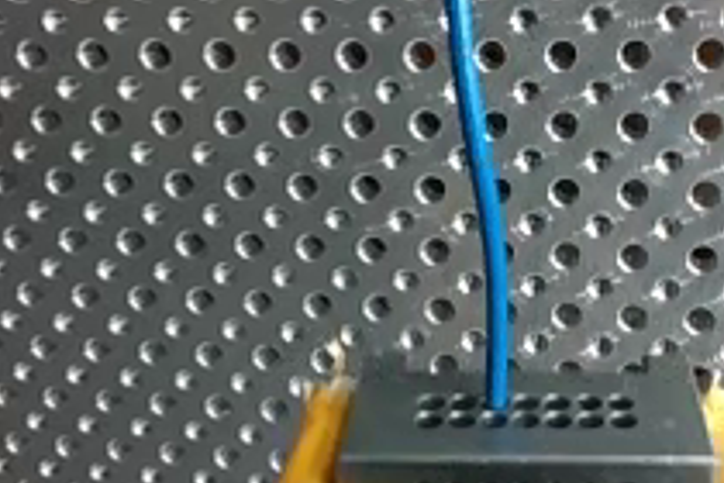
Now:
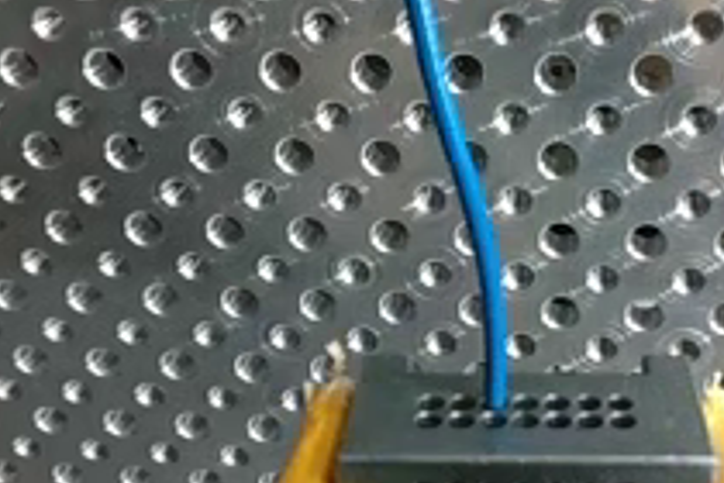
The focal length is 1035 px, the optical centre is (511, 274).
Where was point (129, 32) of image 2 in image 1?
[392, 225]
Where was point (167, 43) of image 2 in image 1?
[419, 232]
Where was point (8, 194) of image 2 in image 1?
[285, 336]
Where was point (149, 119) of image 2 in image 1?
[398, 284]
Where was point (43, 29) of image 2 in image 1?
[330, 221]
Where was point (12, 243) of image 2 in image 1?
[282, 372]
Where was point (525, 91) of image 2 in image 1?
[677, 271]
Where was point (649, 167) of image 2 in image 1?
out of view
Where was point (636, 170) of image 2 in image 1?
out of view
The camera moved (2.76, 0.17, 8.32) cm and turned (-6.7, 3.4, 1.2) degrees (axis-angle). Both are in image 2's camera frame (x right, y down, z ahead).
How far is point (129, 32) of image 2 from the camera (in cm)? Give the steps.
Same point in image 1: (392, 225)
Lens distortion: small
Corrected for the turn = (392, 225) rotated by (6.7, -3.4, -1.2) degrees = (325, 105)
Shift in x = 325 - 129 = 196 px
Pixels from centre = 325 - 511 = -186 px
Depth = (focal length · move right - pixels from centre · move ahead) / shift = (1035 · 2.76 - (-186) · 8.32) / 196 = (2856.6 - (-1547.52)) / 196 = 4404.12 / 196 = 22.5 cm
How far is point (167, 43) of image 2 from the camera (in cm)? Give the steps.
Same point in image 1: (419, 232)
Lens distortion: small
Corrected for the turn = (419, 232) rotated by (6.7, -3.4, -1.2) degrees = (353, 111)
Shift in x = 353 - 167 = 186 px
Pixels from centre = 353 - 511 = -158 px
Depth = (focal length · move right - pixels from centre · move ahead) / shift = (1035 · 2.76 - (-158) · 8.32) / 186 = (2856.6 - (-1314.56)) / 186 = 4171.16 / 186 = 22.4 cm
